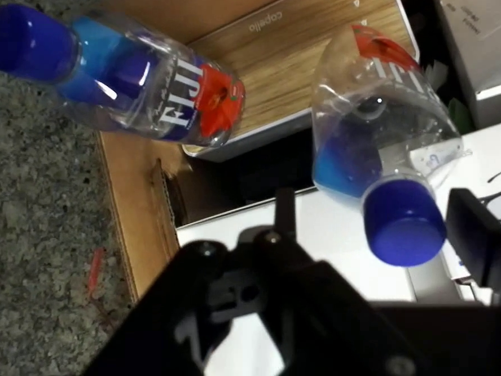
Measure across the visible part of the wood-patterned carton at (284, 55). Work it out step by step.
Actual size ≈ 9.0 cm
Edge pixels: (261, 7), (309, 106)
Size in the image = √((309 − 261)² + (106 − 7)²) = 110 px
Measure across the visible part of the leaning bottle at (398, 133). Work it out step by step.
Actual size ≈ 7.2 cm
Edge pixels: (326, 194), (440, 99)
Size in the image = √((440 − 326)² + (194 − 99)²) = 148 px
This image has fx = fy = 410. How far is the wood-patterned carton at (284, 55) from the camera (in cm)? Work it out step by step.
Distance = focal length × actual size ÷ size in the image = 410 × 9.0 ÷ 110 = 33.5 cm
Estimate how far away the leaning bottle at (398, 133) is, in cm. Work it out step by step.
Distance = focal length × actual size ÷ size in the image = 410 × 7.2 ÷ 148 = 19.9 cm
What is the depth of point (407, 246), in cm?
15.7
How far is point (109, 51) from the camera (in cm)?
21.0
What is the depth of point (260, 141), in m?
0.36
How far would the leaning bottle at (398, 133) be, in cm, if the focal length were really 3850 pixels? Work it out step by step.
Distance = focal length × actual size ÷ size in the image = 3850 × 7.2 ÷ 148 = 187.3 cm
